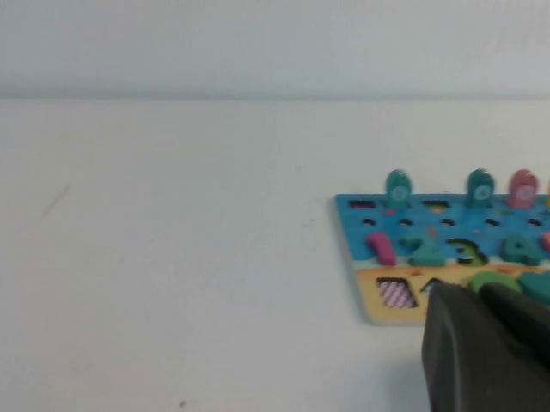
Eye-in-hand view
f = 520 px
If I'm looking through this camera, how far away is pixel (339,65)? Tell me briefly. The distance from the camera to pixel (339,65) is 0.754 m.
Give me the direct distance from pixel (522,241) to pixel (475,82). Tell me briefly. Between pixel (522,241) and pixel (475,82), the distance is 0.417 m.
Determine whether pixel (440,142) or pixel (475,82) is closer to the camera. Answer in a sentence. Of pixel (440,142) and pixel (475,82), the one in front from the camera's view is pixel (440,142).
From the camera, how far is pixel (314,42)? Tell me briefly. In camera coordinates, pixel (314,42) has a depth of 0.733 m.
Camera distance of pixel (455,295)? Tell me briefly. The scene depth at pixel (455,295) is 0.105 m.
What's the distance to pixel (522,241) from the camera position? Tell me briefly. The camera is separated from pixel (522,241) by 0.436 m.
